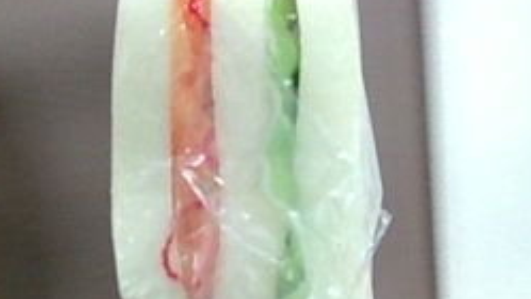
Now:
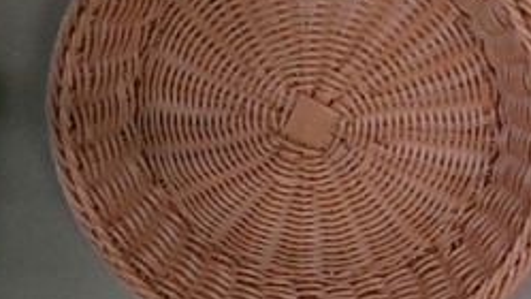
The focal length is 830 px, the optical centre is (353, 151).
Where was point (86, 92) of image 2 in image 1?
out of view
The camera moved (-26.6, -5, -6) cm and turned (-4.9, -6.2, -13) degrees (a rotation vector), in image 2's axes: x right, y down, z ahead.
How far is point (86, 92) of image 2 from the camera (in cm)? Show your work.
Same point in image 1: out of view, so can't triangulate
Estimated depth ~ 47.2 cm
